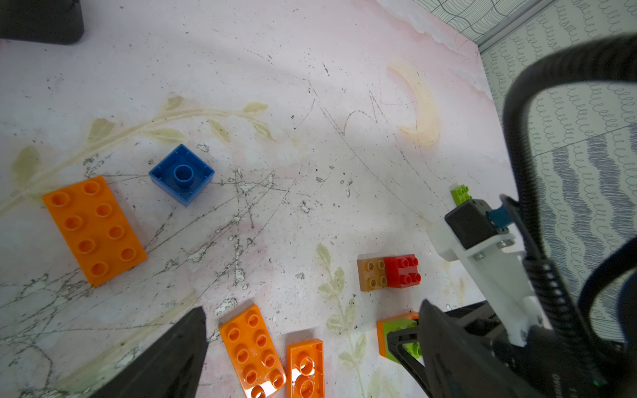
Which lateral side of the blue square, as seen in the photo, are the fingertips on?

Right

Is the orange brick located at (87, 214) positioned right of where the gripper is?

No

